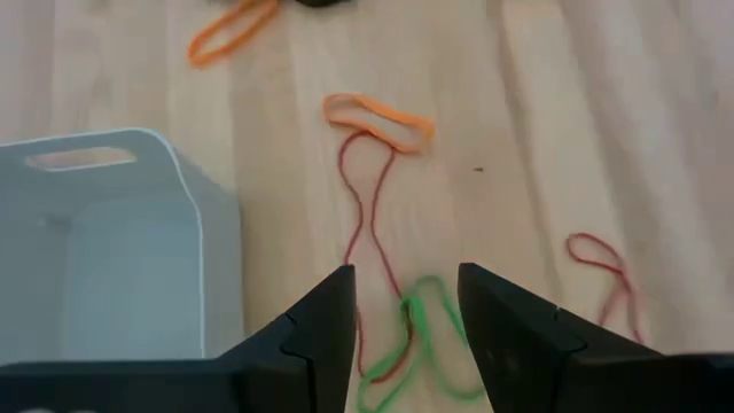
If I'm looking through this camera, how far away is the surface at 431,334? Around 0.215m
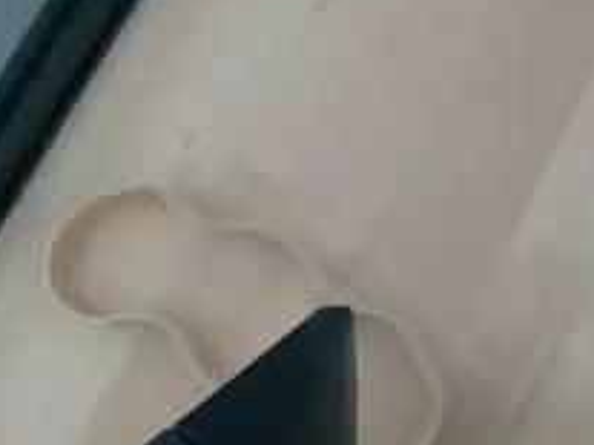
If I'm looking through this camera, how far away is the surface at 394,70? Around 0.307m
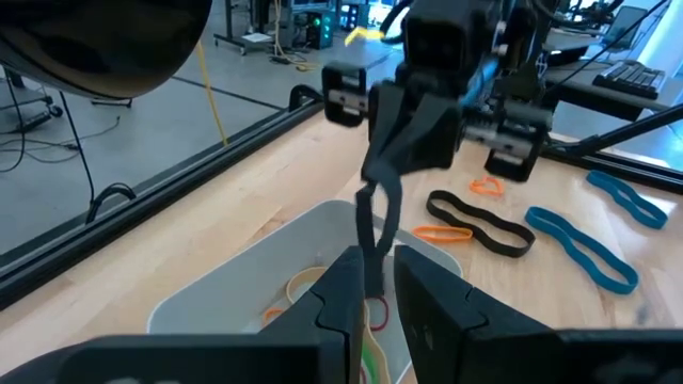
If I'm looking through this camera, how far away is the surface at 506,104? Around 0.229m
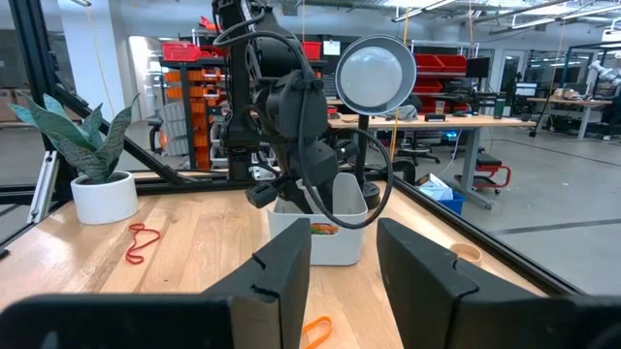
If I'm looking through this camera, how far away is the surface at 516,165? Around 4.104m
